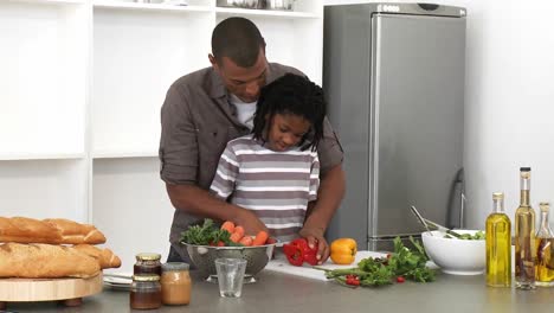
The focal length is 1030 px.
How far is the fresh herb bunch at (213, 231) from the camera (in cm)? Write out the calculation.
Edge pixels: (180, 241), (238, 243)
True size ≈ 15.5 cm
Apparent size = sqrt((238 - 180)^2 + (243 - 241)^2) = 58 px
Depth = focal length * true size / apparent size = 1030 * 15.5 / 58 = 275.3 cm
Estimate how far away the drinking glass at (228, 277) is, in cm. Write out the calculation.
Edge pixels: (230, 258), (230, 297)
True size ≈ 9.7 cm
Apparent size = 297 - 258 = 39 px
Depth = focal length * true size / apparent size = 1030 * 9.7 / 39 = 256.2 cm
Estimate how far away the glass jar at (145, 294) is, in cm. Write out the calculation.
Edge pixels: (145, 274), (145, 309)
True size ≈ 8.2 cm
Apparent size = 309 - 274 = 35 px
Depth = focal length * true size / apparent size = 1030 * 8.2 / 35 = 241.3 cm
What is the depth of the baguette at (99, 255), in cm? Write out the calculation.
Edge pixels: (71, 246), (121, 265)
True size ≈ 13.1 cm
Apparent size = sqrt((121 - 71)^2 + (265 - 246)^2) = 53 px
Depth = focal length * true size / apparent size = 1030 * 13.1 / 53 = 254.6 cm
